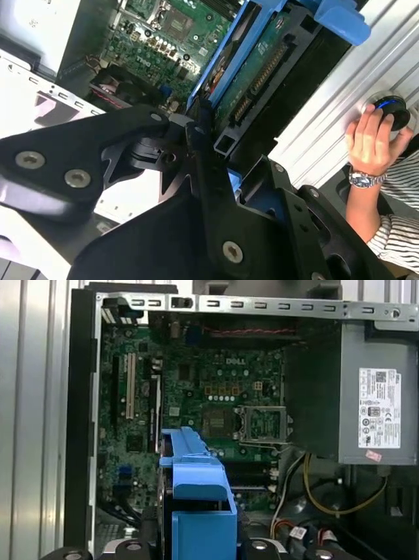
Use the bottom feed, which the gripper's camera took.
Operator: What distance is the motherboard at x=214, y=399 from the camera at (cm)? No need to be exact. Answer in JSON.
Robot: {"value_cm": 48}
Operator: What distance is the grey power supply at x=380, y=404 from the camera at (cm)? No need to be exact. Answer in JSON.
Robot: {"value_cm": 34}
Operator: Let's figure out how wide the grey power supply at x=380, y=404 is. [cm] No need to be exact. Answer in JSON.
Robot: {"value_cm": 15}
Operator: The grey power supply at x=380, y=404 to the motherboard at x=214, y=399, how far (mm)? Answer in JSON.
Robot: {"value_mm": 197}
